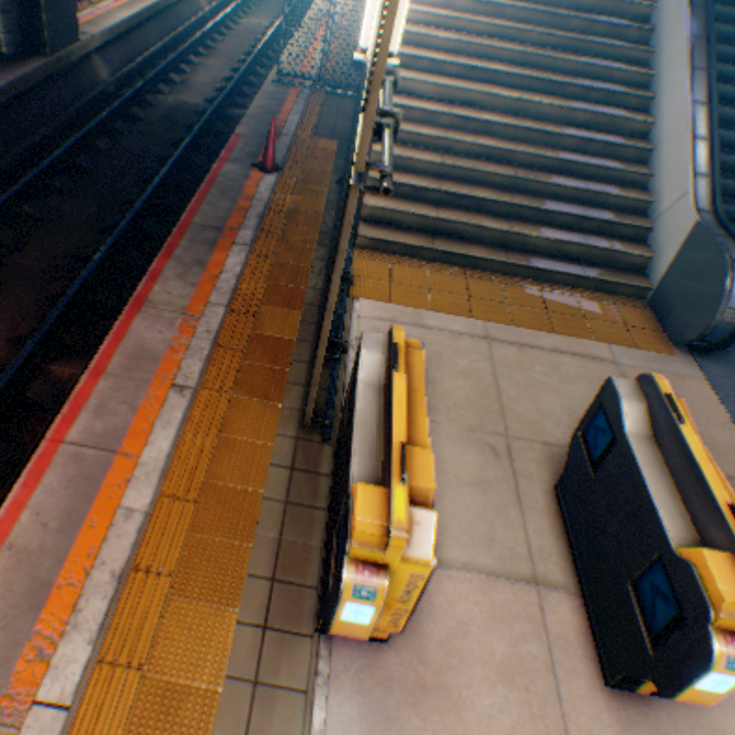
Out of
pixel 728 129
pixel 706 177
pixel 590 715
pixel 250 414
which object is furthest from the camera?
pixel 728 129

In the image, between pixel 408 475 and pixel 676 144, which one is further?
pixel 676 144

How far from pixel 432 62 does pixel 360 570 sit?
26.0ft

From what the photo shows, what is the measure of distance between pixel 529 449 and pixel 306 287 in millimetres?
3128

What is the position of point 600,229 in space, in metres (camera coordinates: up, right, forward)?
(1.96, 3.19, 8.61)

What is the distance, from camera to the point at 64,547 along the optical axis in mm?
4179

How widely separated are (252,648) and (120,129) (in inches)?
466

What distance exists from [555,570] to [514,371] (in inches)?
93.0

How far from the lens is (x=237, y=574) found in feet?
14.2

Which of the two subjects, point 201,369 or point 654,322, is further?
point 654,322

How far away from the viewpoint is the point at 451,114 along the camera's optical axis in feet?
28.0

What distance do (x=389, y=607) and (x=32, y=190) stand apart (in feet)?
31.3

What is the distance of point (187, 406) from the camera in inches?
212

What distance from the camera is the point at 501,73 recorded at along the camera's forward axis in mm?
8847

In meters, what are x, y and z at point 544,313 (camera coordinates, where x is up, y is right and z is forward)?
(0.72, 2.17, 7.76)

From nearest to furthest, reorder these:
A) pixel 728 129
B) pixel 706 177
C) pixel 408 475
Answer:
pixel 408 475
pixel 706 177
pixel 728 129

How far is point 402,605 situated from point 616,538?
177 cm

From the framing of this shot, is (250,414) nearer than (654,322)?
Yes

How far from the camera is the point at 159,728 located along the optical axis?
3.54m

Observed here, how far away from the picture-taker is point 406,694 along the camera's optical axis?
4019mm

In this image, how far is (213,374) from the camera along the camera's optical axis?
575cm

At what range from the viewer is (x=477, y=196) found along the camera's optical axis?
326 inches

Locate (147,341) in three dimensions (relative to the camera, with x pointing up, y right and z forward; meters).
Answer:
(0.28, -2.28, 5.92)
